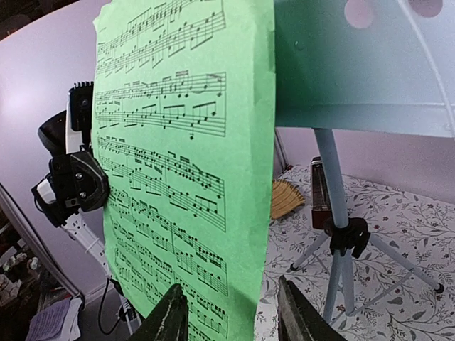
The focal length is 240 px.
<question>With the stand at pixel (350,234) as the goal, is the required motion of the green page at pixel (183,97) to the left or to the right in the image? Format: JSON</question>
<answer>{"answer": "right"}</answer>
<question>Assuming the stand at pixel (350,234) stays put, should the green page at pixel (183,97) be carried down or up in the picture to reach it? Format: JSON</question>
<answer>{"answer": "down"}</answer>
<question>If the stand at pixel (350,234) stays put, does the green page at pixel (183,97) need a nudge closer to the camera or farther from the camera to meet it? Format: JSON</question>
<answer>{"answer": "farther"}</answer>
